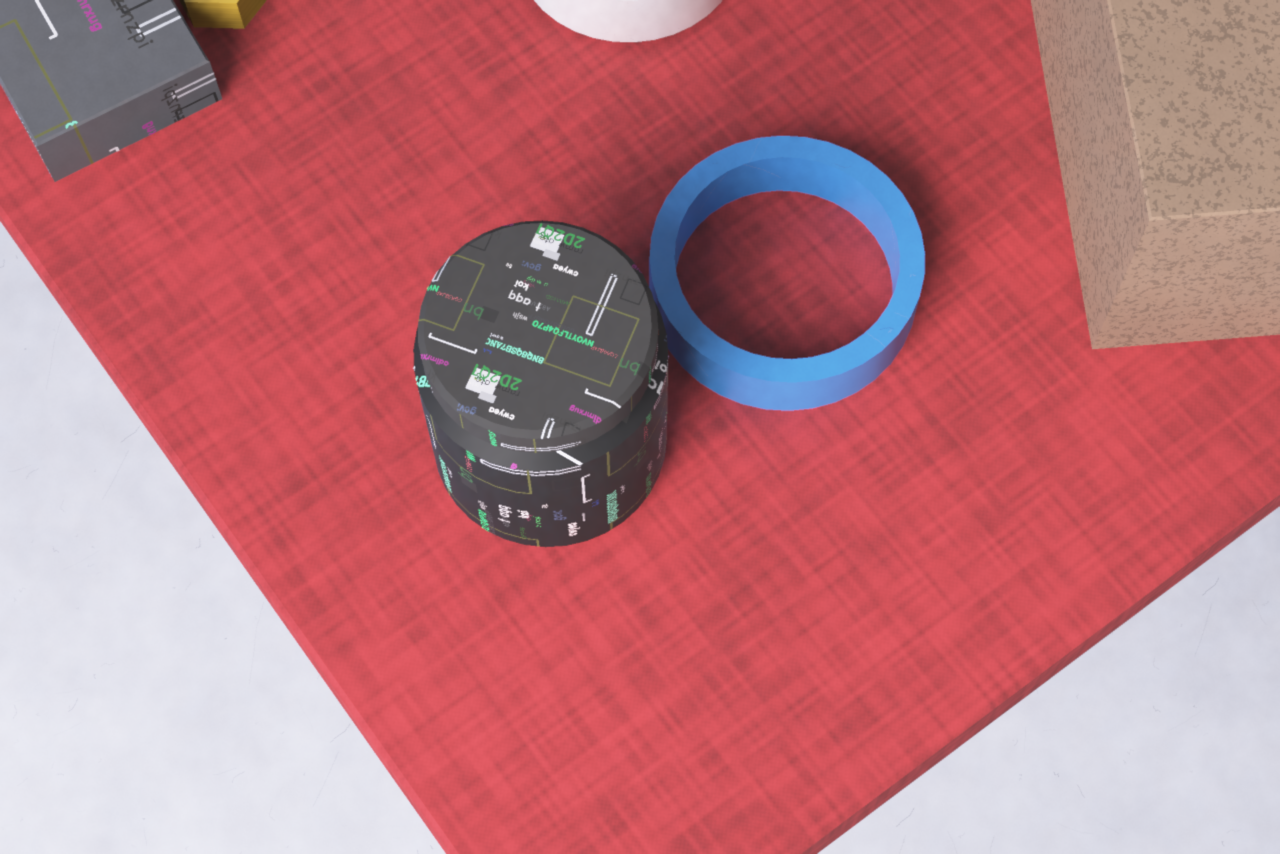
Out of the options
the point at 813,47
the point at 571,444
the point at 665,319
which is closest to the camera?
the point at 571,444

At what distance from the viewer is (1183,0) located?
70.7cm

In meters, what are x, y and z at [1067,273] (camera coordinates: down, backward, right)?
(-0.053, -0.778, 0.149)

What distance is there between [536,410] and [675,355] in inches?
4.64

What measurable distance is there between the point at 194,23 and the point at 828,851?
3.022 feet

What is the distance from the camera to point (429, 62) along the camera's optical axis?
0.81 m

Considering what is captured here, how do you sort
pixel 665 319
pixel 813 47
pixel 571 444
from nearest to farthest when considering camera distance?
pixel 571 444, pixel 665 319, pixel 813 47

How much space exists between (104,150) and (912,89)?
28.9 centimetres

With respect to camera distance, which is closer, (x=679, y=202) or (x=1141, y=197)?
(x=1141, y=197)

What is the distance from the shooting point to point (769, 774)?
711 millimetres

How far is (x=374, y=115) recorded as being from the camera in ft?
2.63

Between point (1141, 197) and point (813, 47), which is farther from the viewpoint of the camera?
point (813, 47)

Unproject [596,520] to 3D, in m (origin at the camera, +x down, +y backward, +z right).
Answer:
(0.030, -0.721, -0.014)

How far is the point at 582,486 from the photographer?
68.8 cm

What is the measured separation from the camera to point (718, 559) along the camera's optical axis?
739 millimetres

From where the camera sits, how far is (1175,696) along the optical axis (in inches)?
63.28

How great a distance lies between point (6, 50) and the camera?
783mm

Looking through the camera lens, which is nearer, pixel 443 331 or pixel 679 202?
pixel 443 331

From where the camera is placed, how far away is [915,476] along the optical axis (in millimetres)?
750

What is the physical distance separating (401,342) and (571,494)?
110mm

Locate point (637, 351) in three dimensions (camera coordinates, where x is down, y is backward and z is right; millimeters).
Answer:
(-22, -663, -1)

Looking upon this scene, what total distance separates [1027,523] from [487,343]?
0.654ft

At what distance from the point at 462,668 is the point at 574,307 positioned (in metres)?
0.13
